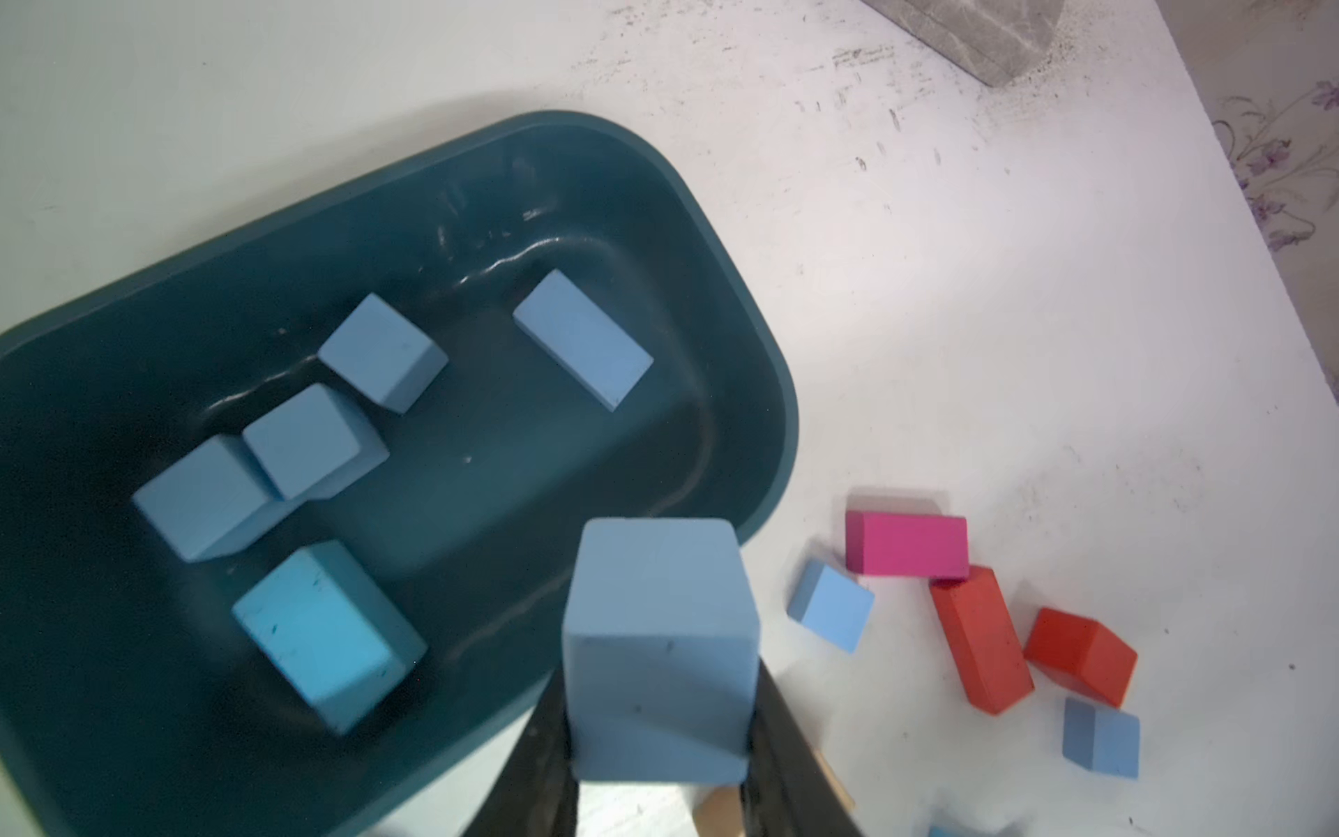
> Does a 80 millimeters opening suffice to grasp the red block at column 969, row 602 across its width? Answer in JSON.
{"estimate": true}
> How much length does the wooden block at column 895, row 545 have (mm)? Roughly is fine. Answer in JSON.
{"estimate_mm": 62}
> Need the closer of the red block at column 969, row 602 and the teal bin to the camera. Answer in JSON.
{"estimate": "teal bin"}
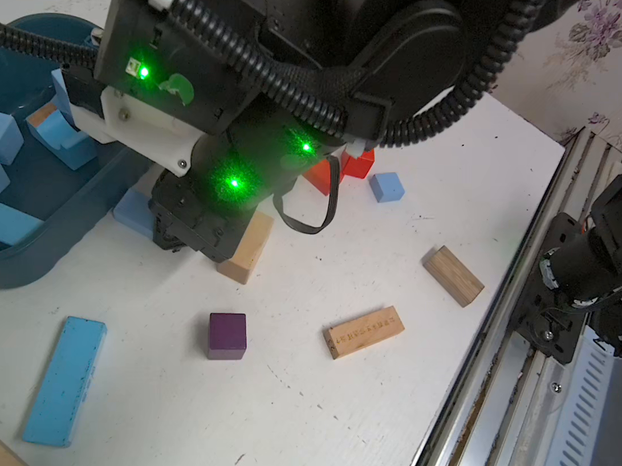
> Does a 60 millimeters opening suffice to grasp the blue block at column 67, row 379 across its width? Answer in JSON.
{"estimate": true}
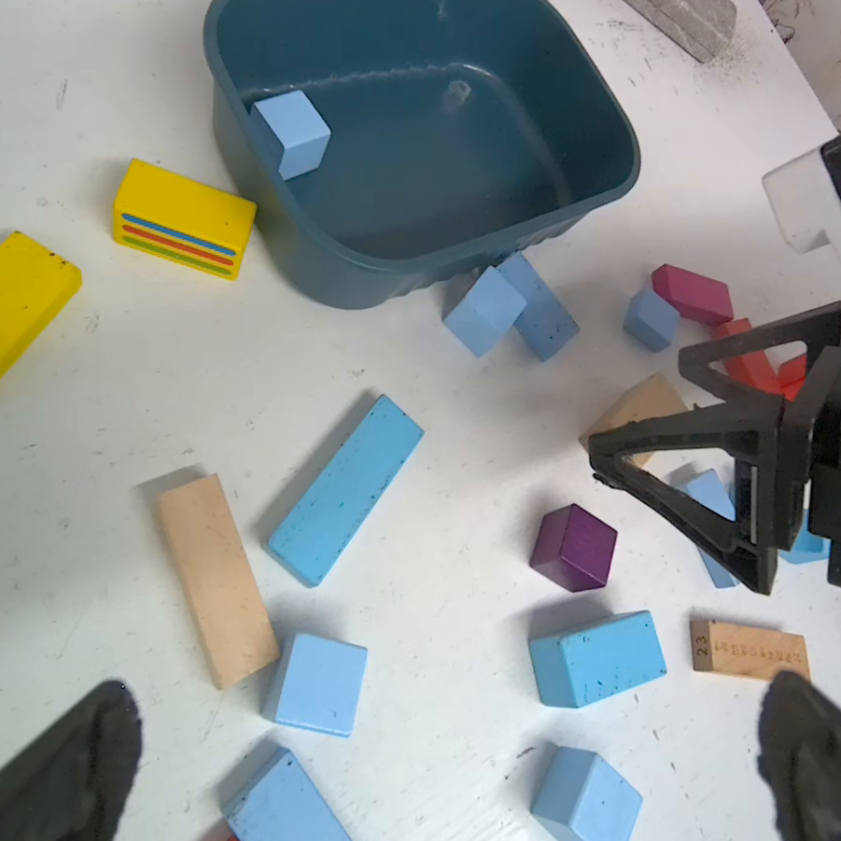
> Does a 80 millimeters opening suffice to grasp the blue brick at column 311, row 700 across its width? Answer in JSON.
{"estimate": true}
